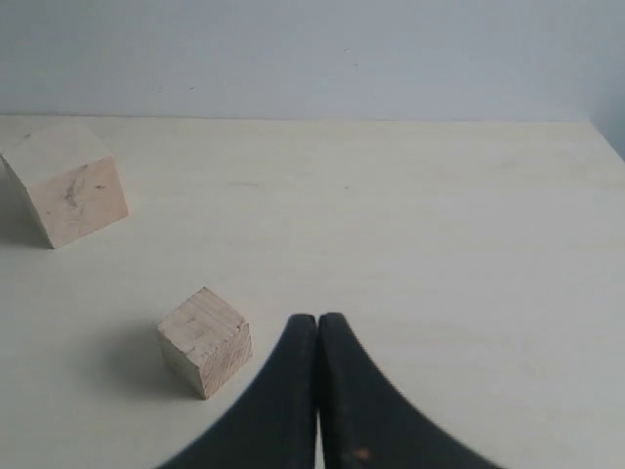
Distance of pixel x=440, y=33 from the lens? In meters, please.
About 0.586 meters from the camera.
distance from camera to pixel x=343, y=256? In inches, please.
About 18.9 inches.
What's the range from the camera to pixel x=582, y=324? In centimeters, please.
It's about 43.1 centimeters away.
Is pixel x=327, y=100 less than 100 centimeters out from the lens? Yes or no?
Yes.
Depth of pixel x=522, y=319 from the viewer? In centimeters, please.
Around 43.3 centimeters.
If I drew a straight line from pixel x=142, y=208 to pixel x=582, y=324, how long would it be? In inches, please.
I'd say 17.5 inches.
